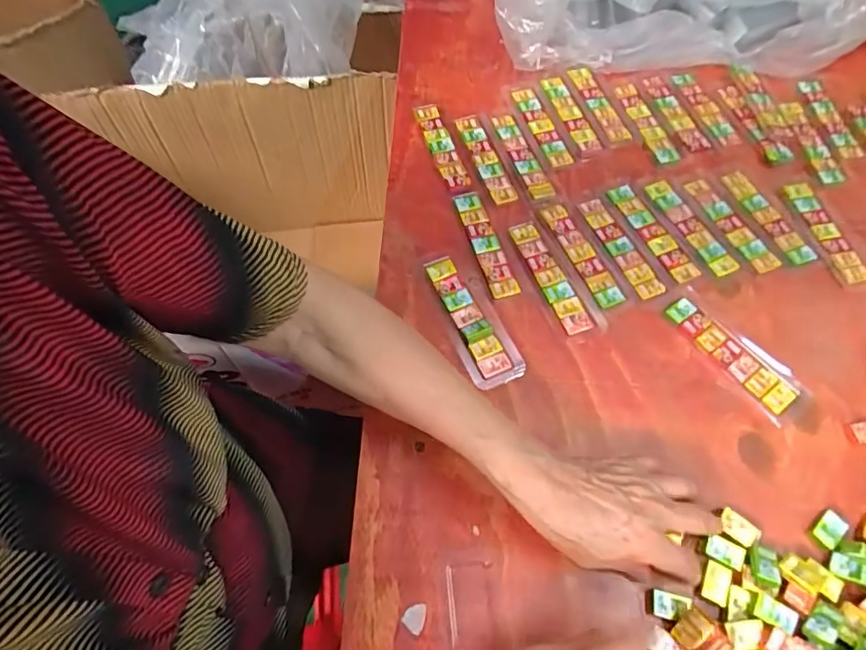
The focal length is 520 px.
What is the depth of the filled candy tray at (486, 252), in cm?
49.3
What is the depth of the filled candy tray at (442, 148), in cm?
54.6
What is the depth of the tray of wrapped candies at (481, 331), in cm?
45.4
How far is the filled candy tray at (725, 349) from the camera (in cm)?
44.3
